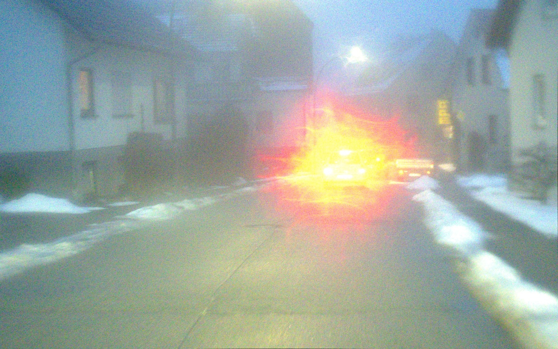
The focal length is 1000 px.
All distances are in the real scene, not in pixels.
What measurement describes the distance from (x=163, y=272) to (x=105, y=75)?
1549 cm

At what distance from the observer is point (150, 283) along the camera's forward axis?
11.3 m

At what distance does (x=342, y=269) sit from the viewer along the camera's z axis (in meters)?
12.6

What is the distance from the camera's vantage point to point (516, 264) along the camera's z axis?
12.8 meters

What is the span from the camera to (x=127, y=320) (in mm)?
8991

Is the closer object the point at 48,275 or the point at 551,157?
the point at 48,275

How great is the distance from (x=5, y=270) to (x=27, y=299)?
2159mm

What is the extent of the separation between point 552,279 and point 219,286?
371 cm

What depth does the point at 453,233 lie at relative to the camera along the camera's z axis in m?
17.0

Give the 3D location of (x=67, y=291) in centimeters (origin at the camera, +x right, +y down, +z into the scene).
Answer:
(-225, 128, 1068)

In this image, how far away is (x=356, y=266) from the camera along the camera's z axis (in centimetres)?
1288

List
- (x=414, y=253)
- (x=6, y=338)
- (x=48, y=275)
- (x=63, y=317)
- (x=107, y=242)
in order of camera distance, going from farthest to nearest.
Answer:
1. (x=107, y=242)
2. (x=414, y=253)
3. (x=48, y=275)
4. (x=63, y=317)
5. (x=6, y=338)

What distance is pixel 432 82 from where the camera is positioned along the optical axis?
6752cm

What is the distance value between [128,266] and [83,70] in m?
13.3

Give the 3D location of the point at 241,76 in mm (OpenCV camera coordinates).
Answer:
(-2035, -5256, 56023)

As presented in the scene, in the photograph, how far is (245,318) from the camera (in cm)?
922

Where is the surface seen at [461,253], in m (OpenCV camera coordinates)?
(2.81, 1.25, 15.21)

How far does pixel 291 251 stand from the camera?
1457cm

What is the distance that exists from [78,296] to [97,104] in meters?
16.9

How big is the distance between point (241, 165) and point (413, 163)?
11.4 m

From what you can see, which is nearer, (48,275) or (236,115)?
(48,275)

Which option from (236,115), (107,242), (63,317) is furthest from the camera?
(236,115)

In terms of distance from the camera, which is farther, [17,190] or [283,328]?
[17,190]
